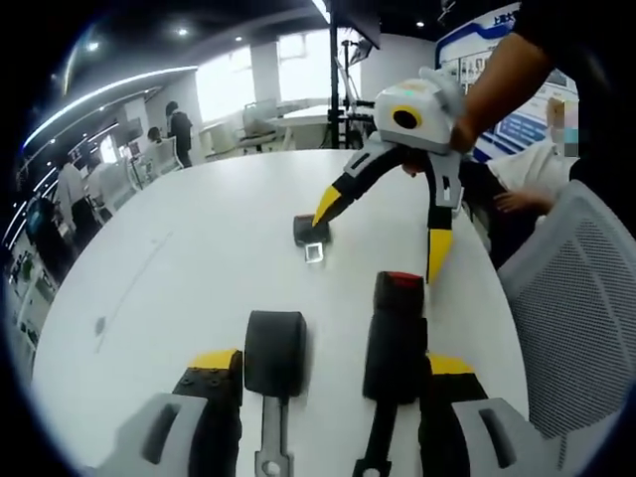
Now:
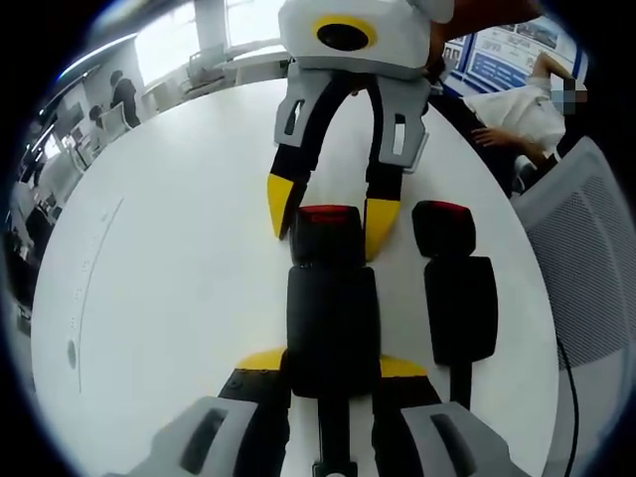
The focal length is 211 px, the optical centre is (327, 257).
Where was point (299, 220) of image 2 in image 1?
moved
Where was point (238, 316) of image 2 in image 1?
[233, 329]
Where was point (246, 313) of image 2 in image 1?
[239, 328]
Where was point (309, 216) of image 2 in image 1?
moved
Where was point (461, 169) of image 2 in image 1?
hidden
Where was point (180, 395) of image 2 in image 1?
[177, 369]
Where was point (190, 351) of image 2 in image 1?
[195, 343]
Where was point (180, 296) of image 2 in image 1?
[200, 309]
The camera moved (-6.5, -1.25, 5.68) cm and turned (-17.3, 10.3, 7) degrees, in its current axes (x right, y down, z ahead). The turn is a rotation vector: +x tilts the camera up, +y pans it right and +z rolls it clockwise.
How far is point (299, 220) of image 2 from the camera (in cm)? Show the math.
Same point in image 1: it moved, so can't triangulate
Depth ~ 14.4 cm
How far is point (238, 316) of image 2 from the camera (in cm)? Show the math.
Same point in image 1: (233, 329)
Lens distortion: too large to triangulate
Depth ~ 13.7 cm
